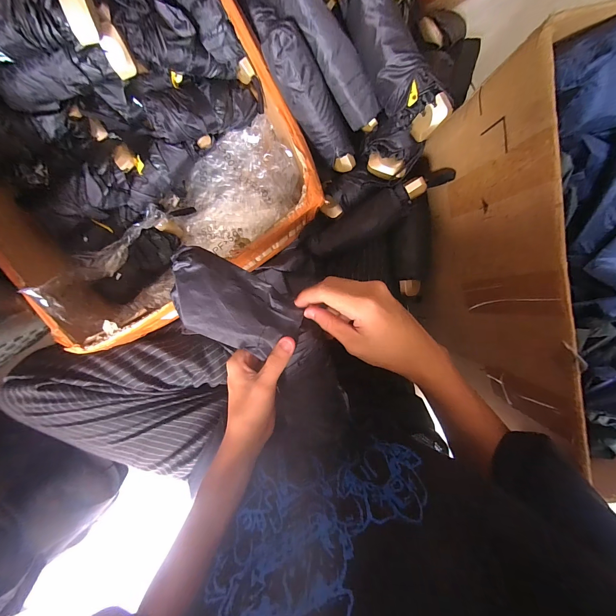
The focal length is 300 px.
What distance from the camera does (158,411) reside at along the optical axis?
45.2 cm

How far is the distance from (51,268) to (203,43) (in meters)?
0.376

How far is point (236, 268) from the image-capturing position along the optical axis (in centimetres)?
31.6

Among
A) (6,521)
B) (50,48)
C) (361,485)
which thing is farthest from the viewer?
(6,521)

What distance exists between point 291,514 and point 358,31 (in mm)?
505

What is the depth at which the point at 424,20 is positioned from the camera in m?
0.446

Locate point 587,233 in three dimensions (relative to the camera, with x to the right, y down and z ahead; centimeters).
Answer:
(33.8, -9.0, 35.8)

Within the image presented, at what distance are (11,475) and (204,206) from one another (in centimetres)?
48.6

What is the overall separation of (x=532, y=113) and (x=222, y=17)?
37.1 centimetres

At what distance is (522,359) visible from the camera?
1.041 feet

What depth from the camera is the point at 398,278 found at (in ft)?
1.491

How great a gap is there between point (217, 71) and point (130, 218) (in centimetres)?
26.0

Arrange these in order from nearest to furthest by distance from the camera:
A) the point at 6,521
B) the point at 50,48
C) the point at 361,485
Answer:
1. the point at 361,485
2. the point at 50,48
3. the point at 6,521

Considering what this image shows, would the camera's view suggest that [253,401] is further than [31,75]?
No

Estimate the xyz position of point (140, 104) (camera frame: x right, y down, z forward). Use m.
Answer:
(-0.240, -0.292, 0.424)

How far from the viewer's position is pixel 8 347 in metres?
0.382

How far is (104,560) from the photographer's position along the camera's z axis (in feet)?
3.230

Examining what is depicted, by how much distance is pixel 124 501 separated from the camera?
1054mm

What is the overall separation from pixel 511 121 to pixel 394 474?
35.0 cm

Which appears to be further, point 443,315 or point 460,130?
point 443,315

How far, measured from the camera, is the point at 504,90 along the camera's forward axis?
0.282 metres

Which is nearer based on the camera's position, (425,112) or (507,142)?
(507,142)

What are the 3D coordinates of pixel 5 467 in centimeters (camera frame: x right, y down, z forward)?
(-41.5, 22.0, 40.6)
